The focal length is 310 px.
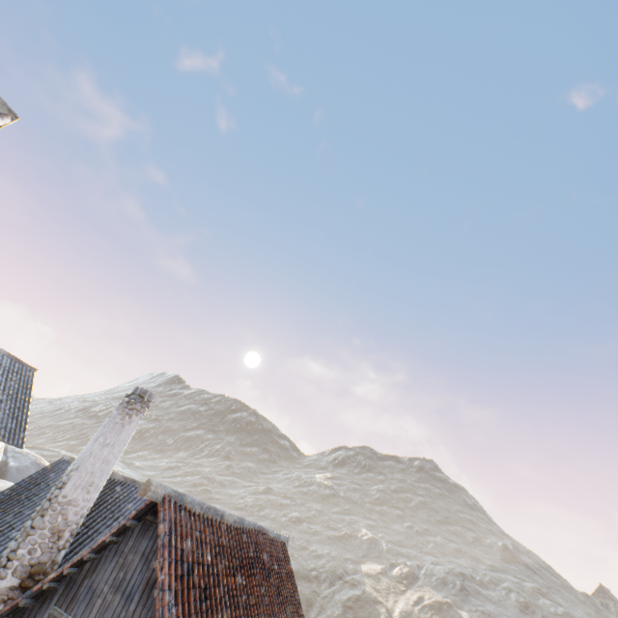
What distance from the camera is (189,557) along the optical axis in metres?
6.37

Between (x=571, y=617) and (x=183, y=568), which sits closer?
(x=183, y=568)

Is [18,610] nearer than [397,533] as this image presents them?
Yes

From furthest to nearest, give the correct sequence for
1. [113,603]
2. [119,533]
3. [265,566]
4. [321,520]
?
[321,520]
[265,566]
[119,533]
[113,603]

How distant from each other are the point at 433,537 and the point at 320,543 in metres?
31.4

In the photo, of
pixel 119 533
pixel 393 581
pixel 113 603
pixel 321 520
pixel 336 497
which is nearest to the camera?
pixel 113 603

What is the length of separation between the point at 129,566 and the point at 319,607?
4040 centimetres

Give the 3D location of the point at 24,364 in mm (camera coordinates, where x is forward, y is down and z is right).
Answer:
(14703, 2642, -13531)

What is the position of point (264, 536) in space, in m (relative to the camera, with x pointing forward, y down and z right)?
(10.13, 7.46, -1.47)

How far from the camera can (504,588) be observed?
49125 mm

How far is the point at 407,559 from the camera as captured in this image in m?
52.1

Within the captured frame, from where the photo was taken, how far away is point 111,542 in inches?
247

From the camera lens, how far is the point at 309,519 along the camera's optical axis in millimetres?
59594

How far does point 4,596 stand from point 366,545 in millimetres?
61174

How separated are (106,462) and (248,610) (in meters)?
4.99

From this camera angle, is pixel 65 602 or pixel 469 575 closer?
pixel 65 602

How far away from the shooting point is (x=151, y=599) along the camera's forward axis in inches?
219

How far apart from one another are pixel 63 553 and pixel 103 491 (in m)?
3.29

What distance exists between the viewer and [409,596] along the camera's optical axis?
40.9m

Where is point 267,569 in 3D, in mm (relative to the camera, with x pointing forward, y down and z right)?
(9344, 7869, -1241)

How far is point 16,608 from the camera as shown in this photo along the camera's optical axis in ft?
19.6

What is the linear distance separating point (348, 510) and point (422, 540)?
15808mm

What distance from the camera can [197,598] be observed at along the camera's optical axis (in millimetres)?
6055
